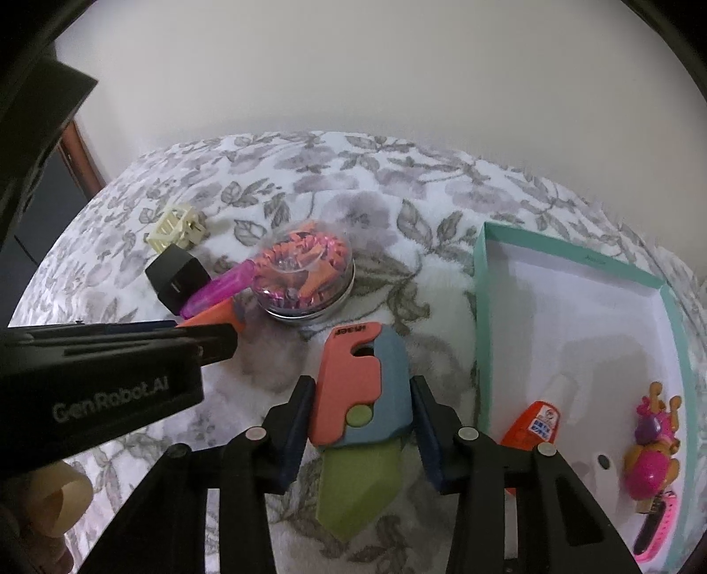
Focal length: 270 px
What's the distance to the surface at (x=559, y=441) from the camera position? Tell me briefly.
Seen from the camera, the surface at (x=559, y=441) lies at a depth of 115 millimeters.

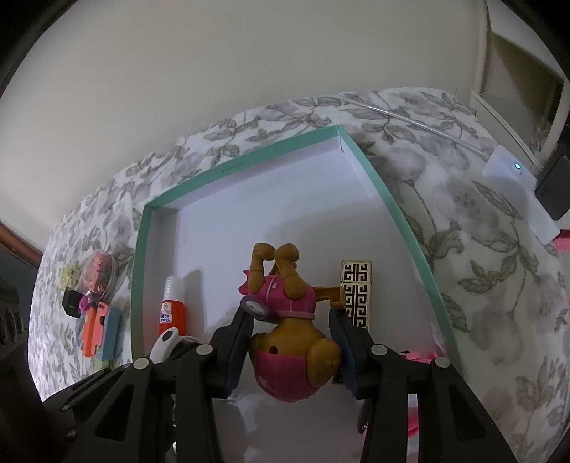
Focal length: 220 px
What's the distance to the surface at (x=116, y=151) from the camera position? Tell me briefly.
Seen from the camera, the surface at (x=116, y=151) lies at a depth of 332 millimeters.

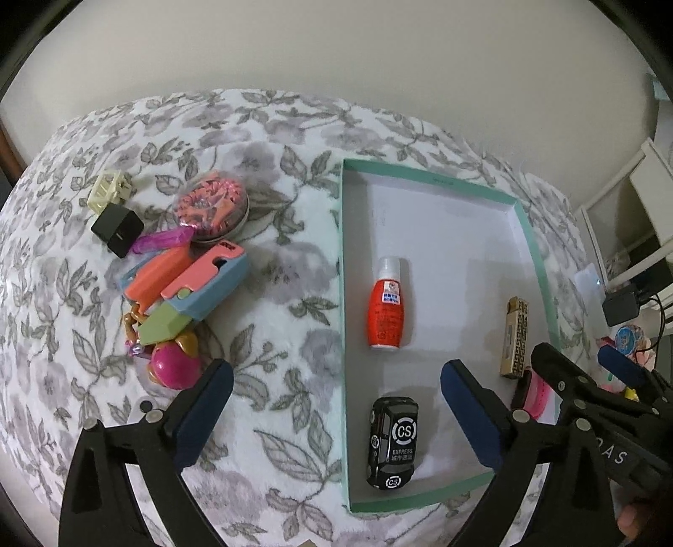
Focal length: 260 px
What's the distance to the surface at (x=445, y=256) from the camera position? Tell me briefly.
Seen from the camera, the surface at (x=445, y=256) lies at a depth of 234 millimeters.

